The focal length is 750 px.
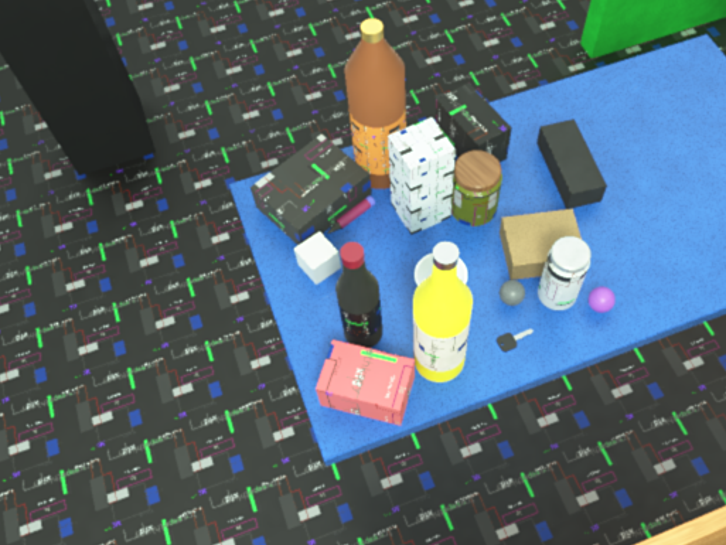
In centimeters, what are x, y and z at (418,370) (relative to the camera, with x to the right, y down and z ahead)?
(8.2, 14.5, 110.3)

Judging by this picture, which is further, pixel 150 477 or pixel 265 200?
pixel 150 477

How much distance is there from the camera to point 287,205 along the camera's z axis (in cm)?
120.4

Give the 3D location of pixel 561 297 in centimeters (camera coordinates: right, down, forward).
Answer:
(29.6, 3.8, 110.3)

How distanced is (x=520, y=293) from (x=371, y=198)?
0.988 ft

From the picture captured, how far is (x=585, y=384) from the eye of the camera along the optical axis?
6.698 feet

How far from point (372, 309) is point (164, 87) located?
1.954 metres

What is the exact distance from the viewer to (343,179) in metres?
1.224

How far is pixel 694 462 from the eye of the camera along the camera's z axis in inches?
75.28

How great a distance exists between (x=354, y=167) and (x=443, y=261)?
0.429 m

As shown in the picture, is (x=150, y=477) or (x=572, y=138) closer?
(x=572, y=138)

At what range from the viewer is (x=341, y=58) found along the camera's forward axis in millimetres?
2730

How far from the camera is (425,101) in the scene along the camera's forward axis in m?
2.604

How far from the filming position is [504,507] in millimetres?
1888

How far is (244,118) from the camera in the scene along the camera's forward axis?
8.573 feet

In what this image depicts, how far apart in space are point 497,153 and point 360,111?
273 millimetres
